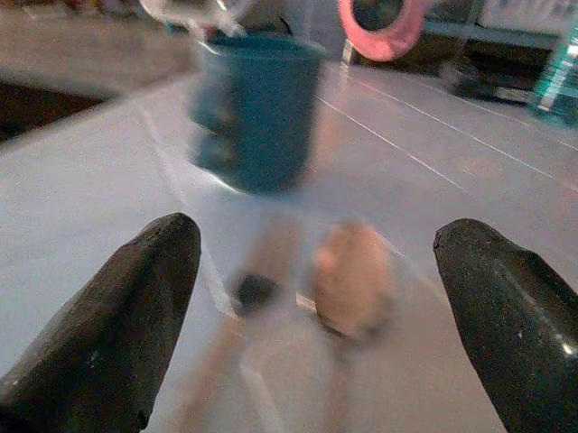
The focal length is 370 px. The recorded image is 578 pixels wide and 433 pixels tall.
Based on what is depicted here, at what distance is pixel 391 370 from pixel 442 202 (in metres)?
0.146

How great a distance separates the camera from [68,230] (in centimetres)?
19.3

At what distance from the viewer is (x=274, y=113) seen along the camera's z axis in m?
0.201

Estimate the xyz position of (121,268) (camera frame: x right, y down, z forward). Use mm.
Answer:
(-32, 11, 68)

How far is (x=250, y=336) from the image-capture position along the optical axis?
144 millimetres

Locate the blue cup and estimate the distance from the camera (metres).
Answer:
(256, 109), 0.197 metres

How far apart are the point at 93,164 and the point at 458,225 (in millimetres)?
244

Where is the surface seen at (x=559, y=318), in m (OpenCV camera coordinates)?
(0.046, 0.019, 0.061)

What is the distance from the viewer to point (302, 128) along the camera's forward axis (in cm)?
21.2

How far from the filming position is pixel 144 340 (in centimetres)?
6.7

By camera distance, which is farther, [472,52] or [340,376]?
[472,52]

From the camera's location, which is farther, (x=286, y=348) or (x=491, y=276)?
(x=286, y=348)

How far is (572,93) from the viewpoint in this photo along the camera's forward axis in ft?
1.425

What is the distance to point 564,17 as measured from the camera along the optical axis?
52.4cm

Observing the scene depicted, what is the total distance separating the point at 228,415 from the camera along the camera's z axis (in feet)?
0.389

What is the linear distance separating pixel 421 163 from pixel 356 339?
193 mm

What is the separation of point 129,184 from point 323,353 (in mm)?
167

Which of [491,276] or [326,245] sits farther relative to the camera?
[326,245]
